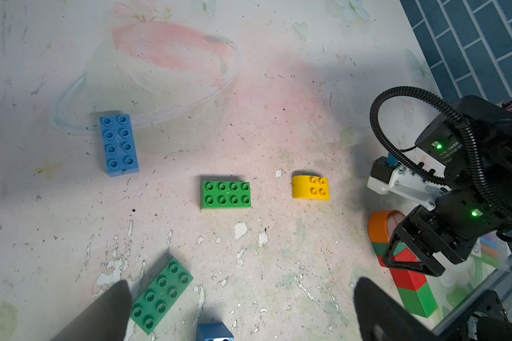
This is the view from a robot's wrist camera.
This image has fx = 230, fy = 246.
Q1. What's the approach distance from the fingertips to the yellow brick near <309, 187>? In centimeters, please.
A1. 21.9 cm

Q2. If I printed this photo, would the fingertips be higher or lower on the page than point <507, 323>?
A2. higher

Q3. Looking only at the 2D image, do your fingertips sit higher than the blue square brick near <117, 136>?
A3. no

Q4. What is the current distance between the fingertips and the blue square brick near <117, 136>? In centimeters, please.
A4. 23.0 cm

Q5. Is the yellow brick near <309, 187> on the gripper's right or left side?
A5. right

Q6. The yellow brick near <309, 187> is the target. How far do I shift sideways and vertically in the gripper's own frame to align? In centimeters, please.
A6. right: 9.9 cm, down: 10.9 cm

